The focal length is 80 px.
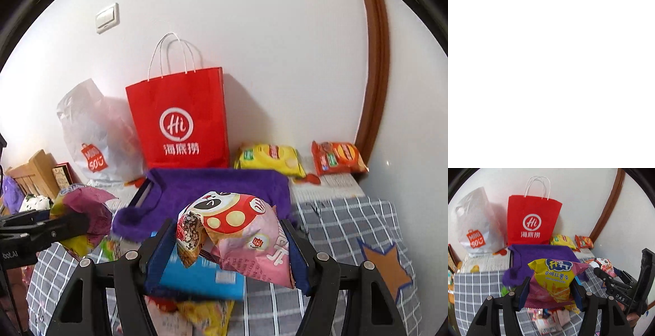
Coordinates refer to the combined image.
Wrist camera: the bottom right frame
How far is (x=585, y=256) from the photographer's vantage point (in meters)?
0.525

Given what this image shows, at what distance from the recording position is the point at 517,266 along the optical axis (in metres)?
0.313

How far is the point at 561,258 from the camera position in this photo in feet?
1.419

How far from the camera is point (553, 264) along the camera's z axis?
0.316 feet

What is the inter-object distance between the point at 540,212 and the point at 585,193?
1.162 ft

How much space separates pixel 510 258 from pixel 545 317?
0.892 feet

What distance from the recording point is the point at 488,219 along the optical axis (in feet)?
0.697

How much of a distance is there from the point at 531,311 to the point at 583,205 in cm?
64.4

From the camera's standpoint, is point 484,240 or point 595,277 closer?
point 484,240

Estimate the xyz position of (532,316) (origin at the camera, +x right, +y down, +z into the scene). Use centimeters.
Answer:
(-5.6, 19.1, 20.2)

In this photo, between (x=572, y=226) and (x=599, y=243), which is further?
(x=599, y=243)

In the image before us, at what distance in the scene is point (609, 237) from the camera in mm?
525

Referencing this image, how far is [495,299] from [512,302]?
2.3 cm

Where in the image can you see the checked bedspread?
(473, 284)

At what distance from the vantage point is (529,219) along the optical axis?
31.1 cm

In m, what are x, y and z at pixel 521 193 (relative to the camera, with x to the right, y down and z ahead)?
(-0.140, -0.317, 0.273)

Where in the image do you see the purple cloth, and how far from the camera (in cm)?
(541,253), 42.1 cm

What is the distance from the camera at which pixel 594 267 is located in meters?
0.168

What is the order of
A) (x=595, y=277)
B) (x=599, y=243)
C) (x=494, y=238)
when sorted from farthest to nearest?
(x=599, y=243)
(x=595, y=277)
(x=494, y=238)
